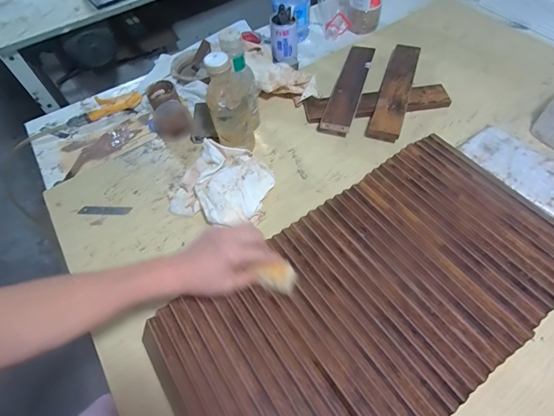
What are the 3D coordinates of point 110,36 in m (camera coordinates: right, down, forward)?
(-0.591, -0.607, 1.153)

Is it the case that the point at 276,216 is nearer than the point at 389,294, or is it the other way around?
the point at 389,294

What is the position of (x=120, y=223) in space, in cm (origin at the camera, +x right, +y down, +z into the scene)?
(-29.0, 2.9, 60.1)

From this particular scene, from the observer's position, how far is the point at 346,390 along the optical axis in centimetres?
39.4

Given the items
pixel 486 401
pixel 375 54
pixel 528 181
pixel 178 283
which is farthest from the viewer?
pixel 375 54

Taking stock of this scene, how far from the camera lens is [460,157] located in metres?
0.572

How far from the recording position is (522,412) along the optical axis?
1.372 ft

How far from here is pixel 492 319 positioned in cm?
42.9

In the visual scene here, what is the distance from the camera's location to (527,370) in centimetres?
43.9

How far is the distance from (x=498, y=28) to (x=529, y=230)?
66.2 centimetres

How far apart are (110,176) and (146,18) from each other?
853 mm

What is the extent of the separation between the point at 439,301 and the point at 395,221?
0.437 feet

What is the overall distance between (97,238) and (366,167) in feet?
1.719

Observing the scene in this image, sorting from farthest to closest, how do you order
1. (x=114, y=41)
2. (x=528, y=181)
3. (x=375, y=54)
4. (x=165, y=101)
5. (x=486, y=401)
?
(x=114, y=41) → (x=375, y=54) → (x=165, y=101) → (x=528, y=181) → (x=486, y=401)

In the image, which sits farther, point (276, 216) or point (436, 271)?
point (276, 216)

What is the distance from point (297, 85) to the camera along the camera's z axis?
0.732 m

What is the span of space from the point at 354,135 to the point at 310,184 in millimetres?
159

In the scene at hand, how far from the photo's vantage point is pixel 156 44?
1504 millimetres

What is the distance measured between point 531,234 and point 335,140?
372 millimetres

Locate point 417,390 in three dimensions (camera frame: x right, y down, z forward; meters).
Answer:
(0.169, 0.220, 0.392)

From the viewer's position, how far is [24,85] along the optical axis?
3.543 ft

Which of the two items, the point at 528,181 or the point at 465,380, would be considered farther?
the point at 528,181

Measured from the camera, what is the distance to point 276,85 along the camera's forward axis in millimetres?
711
